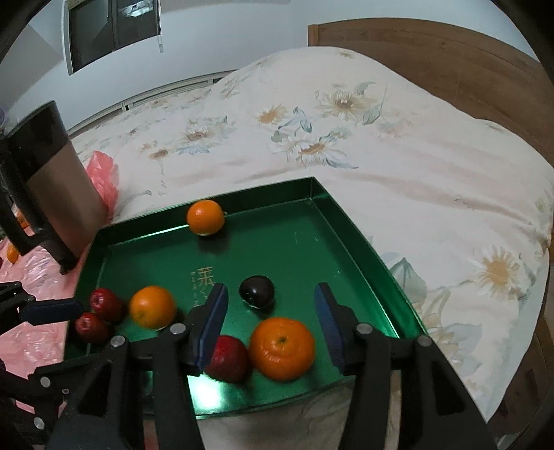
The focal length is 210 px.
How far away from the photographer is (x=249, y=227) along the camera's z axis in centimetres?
24.2

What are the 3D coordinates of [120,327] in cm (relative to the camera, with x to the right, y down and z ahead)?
(-14.6, 9.3, 15.3)

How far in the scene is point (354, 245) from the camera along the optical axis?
19.6cm

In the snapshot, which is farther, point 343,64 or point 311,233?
point 343,64

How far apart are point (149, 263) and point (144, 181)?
0.20m

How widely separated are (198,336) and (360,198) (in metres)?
0.25

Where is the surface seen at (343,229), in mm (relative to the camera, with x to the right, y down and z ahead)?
(75, -3, 211)

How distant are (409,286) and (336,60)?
718 millimetres

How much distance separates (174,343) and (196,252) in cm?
16.3

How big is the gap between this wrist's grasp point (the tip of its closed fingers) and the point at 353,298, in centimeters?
8.6

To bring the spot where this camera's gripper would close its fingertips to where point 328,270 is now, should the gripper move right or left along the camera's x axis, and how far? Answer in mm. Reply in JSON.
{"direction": "right", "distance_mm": 54}

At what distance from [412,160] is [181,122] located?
63.6cm

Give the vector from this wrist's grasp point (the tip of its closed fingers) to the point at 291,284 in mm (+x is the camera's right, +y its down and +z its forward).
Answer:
(17, 11, 58)

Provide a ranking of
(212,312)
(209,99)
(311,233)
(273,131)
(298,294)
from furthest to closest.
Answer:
(209,99) → (273,131) → (311,233) → (298,294) → (212,312)

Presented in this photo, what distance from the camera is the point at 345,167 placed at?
309 mm

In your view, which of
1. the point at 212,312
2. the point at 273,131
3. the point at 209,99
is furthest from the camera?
the point at 209,99

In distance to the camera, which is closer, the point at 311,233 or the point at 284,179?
the point at 311,233

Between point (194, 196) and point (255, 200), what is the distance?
9.1 cm

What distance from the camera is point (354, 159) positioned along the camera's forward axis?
325 millimetres

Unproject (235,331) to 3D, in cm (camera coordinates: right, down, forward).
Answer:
(-2.9, 8.0, 15.7)

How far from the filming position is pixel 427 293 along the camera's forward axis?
0.15 m

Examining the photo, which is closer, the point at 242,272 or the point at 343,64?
the point at 242,272

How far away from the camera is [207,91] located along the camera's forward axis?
873 mm

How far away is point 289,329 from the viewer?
0.12 meters

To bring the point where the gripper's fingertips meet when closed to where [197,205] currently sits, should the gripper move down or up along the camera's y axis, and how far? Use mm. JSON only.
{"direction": "up", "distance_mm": 66}

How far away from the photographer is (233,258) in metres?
0.21

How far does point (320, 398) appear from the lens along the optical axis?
11.2 centimetres
